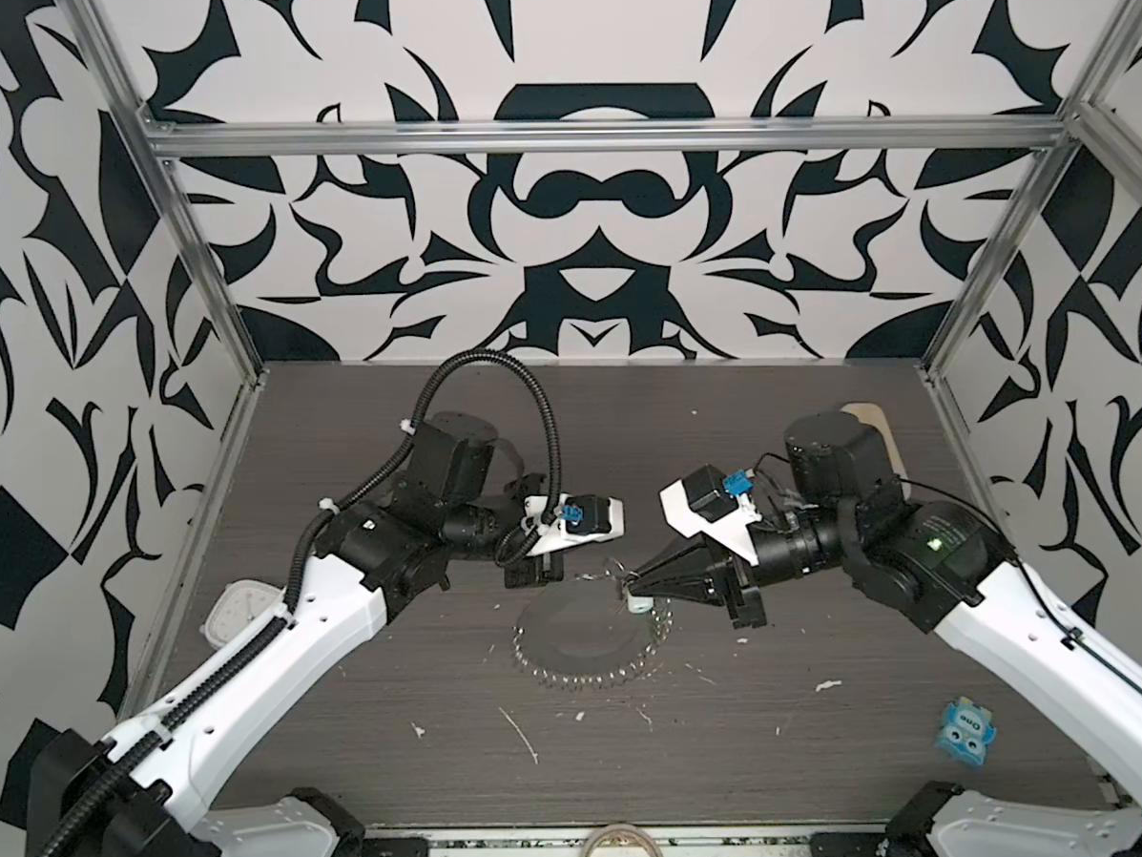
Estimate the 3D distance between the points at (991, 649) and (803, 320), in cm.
81.9
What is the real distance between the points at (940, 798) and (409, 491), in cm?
56.8
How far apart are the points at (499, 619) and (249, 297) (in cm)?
66.3
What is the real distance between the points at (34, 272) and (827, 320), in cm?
109.5
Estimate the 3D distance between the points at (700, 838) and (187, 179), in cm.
105.8
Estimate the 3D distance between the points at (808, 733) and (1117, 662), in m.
0.460
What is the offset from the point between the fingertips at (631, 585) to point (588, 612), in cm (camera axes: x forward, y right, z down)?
2.4, -3.5, 2.8
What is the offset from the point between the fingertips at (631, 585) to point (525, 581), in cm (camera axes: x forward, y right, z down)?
3.7, -9.1, 0.4
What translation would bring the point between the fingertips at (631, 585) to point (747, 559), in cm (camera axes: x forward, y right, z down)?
-5.4, 8.5, -3.1
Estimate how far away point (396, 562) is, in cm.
52.9
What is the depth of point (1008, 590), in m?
0.478
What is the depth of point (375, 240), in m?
1.084
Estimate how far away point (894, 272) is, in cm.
114.1
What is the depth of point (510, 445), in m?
0.597
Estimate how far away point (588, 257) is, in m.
1.118
